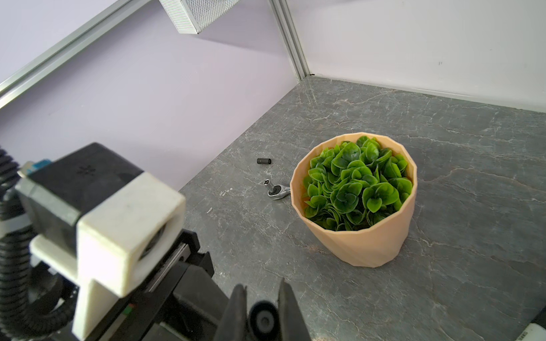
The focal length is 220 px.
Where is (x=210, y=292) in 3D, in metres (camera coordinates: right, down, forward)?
(-0.037, 0.067, 0.129)

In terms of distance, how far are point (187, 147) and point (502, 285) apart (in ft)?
2.116

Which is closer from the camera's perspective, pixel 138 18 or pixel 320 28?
pixel 138 18

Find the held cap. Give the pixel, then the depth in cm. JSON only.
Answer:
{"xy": [263, 320], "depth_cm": 7.9}

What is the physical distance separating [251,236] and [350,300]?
0.639ft

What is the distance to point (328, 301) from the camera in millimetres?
306

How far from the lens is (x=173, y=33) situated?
0.531 m

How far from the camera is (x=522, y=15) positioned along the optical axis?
0.320 meters

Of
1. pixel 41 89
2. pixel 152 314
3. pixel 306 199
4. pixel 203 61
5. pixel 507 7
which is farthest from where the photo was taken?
pixel 203 61

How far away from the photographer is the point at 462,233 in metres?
0.292

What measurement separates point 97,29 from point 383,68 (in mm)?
621

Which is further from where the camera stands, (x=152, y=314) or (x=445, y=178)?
(x=445, y=178)

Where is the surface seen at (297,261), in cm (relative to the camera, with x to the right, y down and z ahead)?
(3.8, 13.4, 35.8)

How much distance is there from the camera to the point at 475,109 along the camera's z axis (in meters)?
0.393

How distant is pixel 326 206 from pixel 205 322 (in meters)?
0.182

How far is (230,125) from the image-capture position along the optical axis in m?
0.684

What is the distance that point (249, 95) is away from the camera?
68.7cm

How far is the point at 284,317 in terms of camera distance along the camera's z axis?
0.239 ft
